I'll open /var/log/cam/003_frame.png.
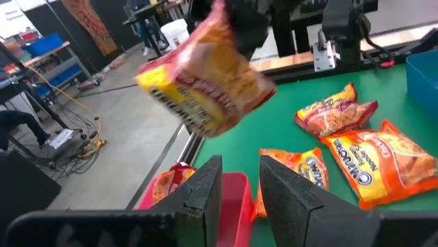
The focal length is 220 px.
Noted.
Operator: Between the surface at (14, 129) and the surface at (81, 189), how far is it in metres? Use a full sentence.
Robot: The distance from the surface at (81, 189) to the surface at (14, 129) is 1.55 m.
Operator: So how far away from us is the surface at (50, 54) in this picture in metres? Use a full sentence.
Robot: The distance between the lens and the surface at (50, 54) is 3.84 m.
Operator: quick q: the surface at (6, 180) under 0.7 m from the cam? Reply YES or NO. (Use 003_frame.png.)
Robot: NO
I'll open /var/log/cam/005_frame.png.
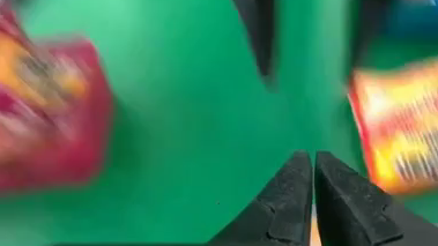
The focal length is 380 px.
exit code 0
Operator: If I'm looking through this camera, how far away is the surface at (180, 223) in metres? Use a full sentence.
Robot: Along the camera's viewing axis, the surface at (180, 223) is 0.32 m out.
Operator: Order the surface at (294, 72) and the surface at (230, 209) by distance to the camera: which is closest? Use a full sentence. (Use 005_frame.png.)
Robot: Of the surface at (294, 72) and the surface at (230, 209), the lower depth value goes to the surface at (230, 209).
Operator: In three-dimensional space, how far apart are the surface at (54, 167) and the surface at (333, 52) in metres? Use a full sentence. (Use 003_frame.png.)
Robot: In the real scene, the surface at (54, 167) and the surface at (333, 52) are separated by 2.98 m, point to point.
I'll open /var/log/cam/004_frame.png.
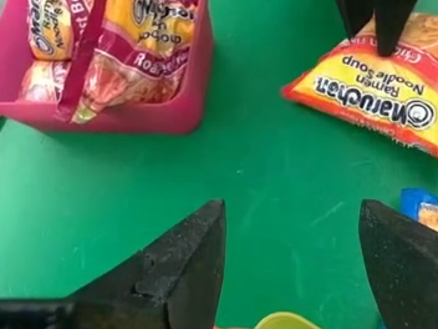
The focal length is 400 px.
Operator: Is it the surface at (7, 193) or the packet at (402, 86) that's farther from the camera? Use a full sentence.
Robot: As for the surface at (7, 193) and the packet at (402, 86), the farther away is the surface at (7, 193).
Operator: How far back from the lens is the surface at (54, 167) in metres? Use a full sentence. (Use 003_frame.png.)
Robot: The surface at (54, 167) lies at roughly 2.50 m from the camera.
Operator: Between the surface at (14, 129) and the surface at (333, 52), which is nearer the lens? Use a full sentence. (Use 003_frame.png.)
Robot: Weighing the surface at (333, 52) against the surface at (14, 129) for camera distance, the nearer is the surface at (333, 52).
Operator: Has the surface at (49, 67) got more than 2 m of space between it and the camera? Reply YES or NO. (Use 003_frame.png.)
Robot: YES
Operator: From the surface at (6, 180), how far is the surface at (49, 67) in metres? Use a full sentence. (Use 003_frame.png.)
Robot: The Euclidean distance from the surface at (6, 180) to the surface at (49, 67) measures 3.10 m.
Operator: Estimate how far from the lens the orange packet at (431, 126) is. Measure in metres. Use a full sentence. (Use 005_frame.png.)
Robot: From the lens, the orange packet at (431, 126) is about 0.28 m away.
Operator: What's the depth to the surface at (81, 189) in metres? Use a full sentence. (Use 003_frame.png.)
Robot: As far as I can tell, the surface at (81, 189) is 2.08 m from the camera.
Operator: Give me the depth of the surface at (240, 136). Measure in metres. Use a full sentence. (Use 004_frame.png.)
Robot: In camera coordinates, the surface at (240, 136) has a depth of 0.34 m.
